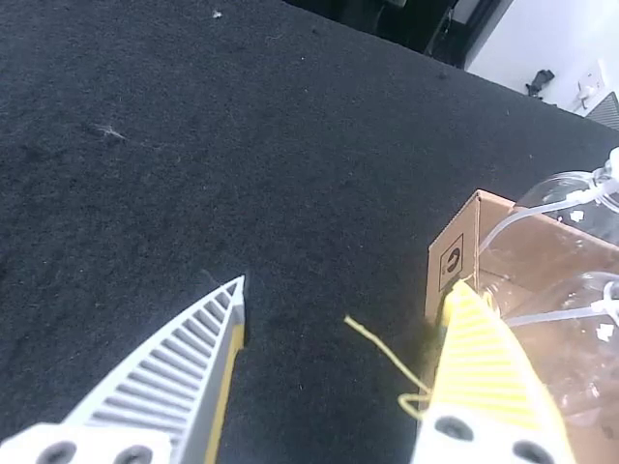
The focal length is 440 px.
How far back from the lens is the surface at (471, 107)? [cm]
34.2
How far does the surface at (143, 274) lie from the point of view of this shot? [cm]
20.0
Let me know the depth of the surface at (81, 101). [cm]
24.7
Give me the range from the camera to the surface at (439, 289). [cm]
21.4
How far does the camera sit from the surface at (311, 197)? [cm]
25.1
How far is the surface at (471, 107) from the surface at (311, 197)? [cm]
17.3
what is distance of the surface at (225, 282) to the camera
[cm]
20.7
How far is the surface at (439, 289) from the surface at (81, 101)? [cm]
21.7
